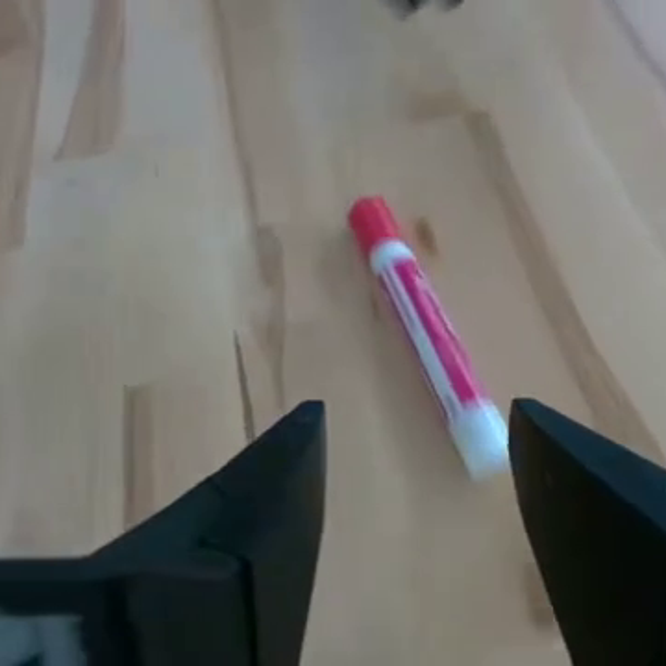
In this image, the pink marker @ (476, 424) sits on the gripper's right.
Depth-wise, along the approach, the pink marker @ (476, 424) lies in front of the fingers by 0.083m.
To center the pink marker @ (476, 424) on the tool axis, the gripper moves 0.024m to the right and 0.045m down.
